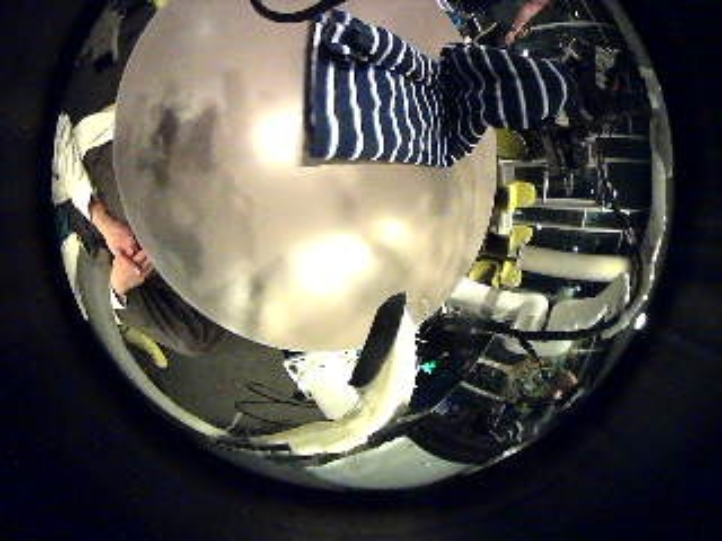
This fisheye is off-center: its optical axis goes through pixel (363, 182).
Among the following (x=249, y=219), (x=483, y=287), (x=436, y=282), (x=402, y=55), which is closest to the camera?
(x=249, y=219)

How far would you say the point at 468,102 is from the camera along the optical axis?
0.258 meters

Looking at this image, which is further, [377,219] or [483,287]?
[483,287]

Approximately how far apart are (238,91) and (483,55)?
35.7 centimetres

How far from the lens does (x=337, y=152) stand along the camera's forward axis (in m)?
0.152

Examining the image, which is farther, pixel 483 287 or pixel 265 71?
pixel 483 287

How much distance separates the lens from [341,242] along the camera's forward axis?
179 mm

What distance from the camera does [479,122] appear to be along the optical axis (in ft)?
0.842

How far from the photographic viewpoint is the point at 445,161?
29.2 cm

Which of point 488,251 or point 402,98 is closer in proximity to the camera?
point 402,98

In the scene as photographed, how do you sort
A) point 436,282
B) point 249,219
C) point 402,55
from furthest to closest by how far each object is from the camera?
point 436,282 → point 402,55 → point 249,219

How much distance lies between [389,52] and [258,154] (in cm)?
18.4

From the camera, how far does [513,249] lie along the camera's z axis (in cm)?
239.6

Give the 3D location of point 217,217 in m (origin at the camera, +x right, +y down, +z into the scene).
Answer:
(-0.120, 0.029, 0.111)

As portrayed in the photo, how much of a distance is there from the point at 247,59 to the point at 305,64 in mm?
60

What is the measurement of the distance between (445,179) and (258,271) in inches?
12.34

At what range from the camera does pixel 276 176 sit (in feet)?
0.463

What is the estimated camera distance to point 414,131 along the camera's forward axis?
23.0cm

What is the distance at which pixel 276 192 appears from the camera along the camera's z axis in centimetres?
14.1

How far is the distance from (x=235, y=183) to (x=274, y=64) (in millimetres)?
118

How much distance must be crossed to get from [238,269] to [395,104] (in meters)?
0.254

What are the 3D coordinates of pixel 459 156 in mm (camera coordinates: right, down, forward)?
(182, -50, 298)

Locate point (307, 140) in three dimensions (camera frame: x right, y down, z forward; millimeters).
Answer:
(-54, -40, 157)
